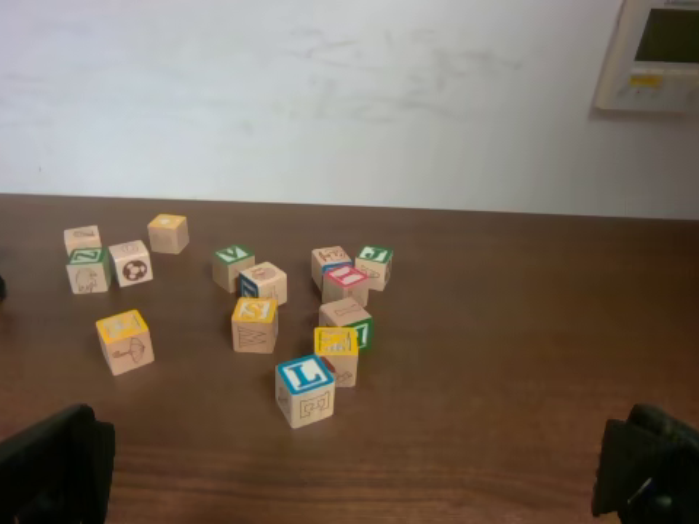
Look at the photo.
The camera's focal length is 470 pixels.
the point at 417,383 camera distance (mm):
350
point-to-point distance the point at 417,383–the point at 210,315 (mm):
183
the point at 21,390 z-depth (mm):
313
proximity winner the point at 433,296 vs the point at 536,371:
point at 536,371
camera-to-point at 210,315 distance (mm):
402
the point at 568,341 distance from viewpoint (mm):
408
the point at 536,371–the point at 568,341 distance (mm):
59
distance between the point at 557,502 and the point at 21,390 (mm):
350
